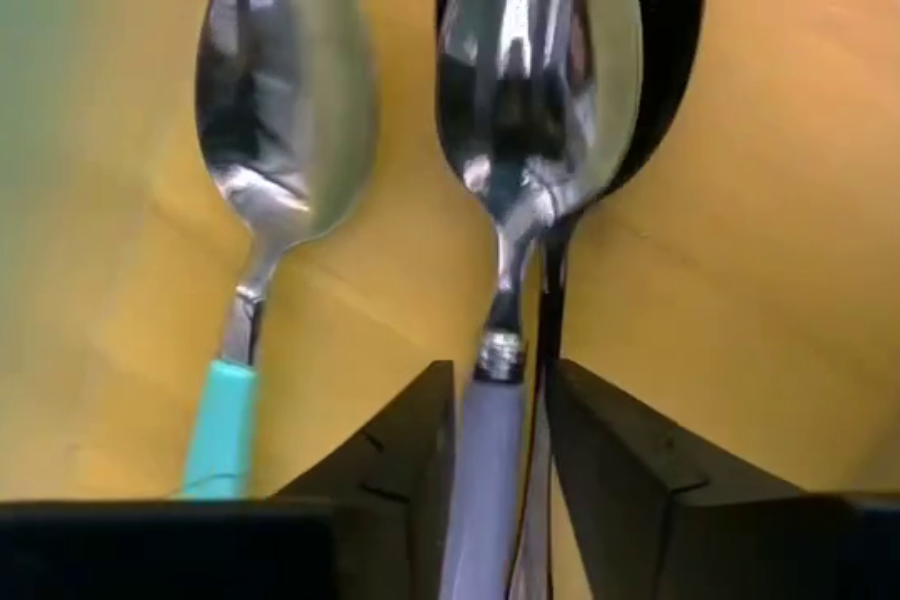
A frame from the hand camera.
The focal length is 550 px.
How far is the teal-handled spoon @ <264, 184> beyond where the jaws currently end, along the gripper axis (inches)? 0.4 inches
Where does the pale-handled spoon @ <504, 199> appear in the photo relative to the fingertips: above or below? above
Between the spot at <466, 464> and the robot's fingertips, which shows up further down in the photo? the spot at <466, 464>
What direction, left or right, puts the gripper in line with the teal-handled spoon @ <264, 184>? left
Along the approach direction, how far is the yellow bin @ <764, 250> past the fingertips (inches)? 0.3 inches
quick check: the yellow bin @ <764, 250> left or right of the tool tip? right
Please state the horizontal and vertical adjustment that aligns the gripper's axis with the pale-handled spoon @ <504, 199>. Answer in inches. left 0.1 inches, up 1.5 inches
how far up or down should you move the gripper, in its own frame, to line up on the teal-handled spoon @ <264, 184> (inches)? up 1.6 inches
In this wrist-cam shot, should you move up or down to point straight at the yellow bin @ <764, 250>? up
